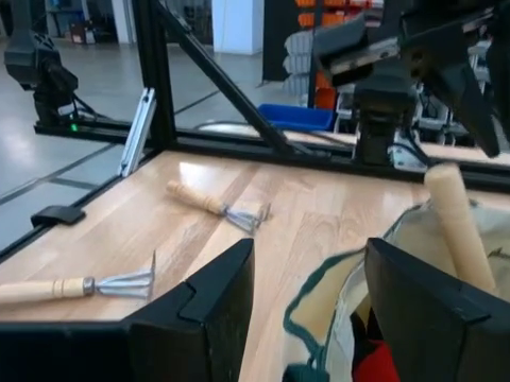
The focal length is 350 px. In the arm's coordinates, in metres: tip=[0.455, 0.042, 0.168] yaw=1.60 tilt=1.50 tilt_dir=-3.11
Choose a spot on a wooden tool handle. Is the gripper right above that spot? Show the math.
Wooden tool handle: pixel (31, 291)
Spot straight below the gripper: below the picture
Gap right in the picture ~ -0.215 m
Gap up in the picture ~ 0.135 m
Picture right, in the arm's axes = (cos(yaw), sin(yaw)) = (cos(1.60), sin(1.60)) = (-0.029, 1.000)
Picture up, in the arm's axes = (-sin(yaw), cos(yaw)) = (-1.000, -0.029)
Move = gap right * picture right + gap up * picture up = -0.215 * (-0.029, 1.000) + 0.135 * (-1.000, -0.029) = (-0.129, -0.219) m
Goal = tip + move = (0.455, 0.042) + (-0.129, -0.219) = (0.326, -0.177) m
Length of the move = sqrt((-0.129)**2 + (-0.219)**2) = 0.254 m
Lined up (within 0.02 m)? 0.254 >= 0.02, so no
